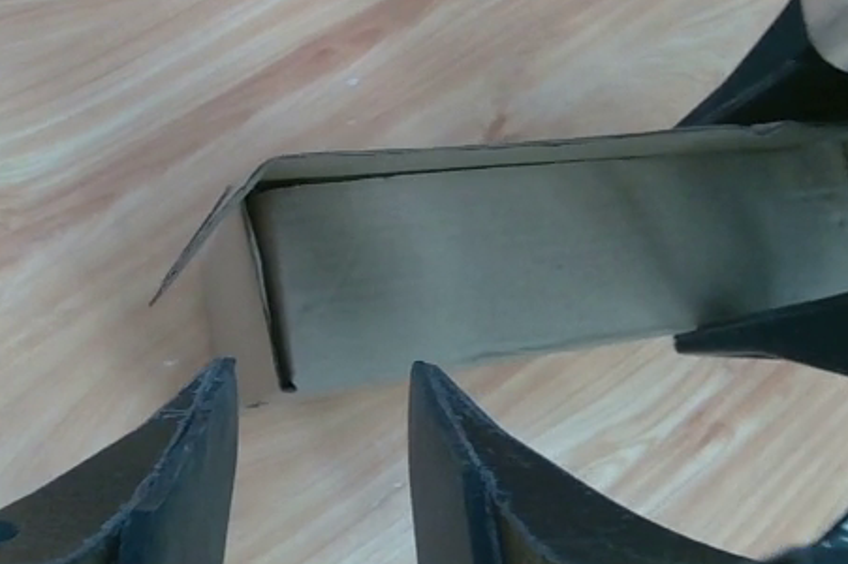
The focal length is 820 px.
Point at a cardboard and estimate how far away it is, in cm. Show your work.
Pixel: (444, 256)
Opposite edges: (565, 142), (593, 345)
Span in pixels = sqrt((593 - 565)**2 + (345 - 142)**2) = 205 px
Actual span ~ 5.2 cm
Distance from the camera = focal length * actual span / span in pixels = 820 * 5.2 / 205 = 20.8 cm
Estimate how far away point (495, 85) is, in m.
0.325
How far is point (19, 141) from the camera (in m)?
0.282
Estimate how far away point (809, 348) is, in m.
0.179
